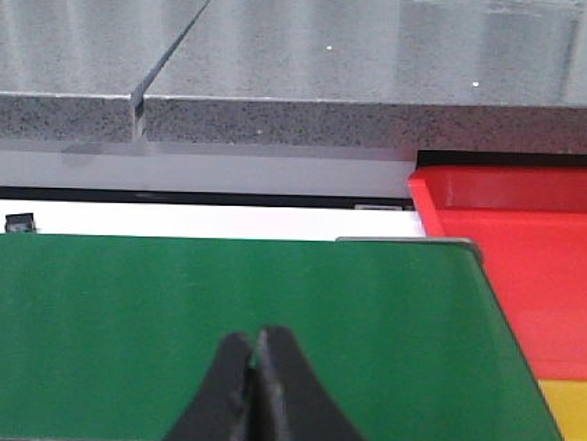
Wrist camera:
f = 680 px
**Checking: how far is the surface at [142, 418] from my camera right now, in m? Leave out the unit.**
0.260

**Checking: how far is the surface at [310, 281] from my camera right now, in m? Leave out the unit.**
0.345

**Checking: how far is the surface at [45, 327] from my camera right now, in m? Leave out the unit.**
0.305

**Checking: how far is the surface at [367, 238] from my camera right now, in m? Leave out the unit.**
0.385

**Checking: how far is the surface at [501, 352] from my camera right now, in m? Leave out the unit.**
0.304

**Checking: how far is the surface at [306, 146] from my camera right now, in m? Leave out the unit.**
0.532

